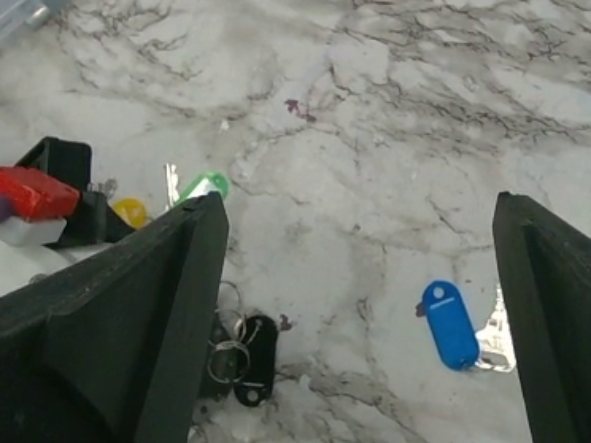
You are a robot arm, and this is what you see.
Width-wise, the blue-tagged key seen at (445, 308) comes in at 2.3 cm.
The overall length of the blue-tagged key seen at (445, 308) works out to 4.8 cm.
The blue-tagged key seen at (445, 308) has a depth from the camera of 34.7 cm.
